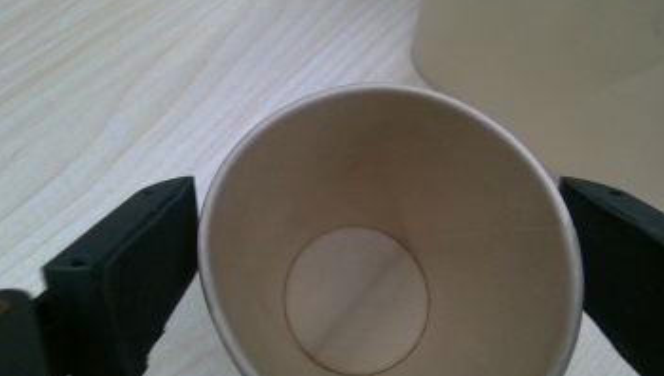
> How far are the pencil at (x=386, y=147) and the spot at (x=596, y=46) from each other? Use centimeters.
I can't see the pencil here.
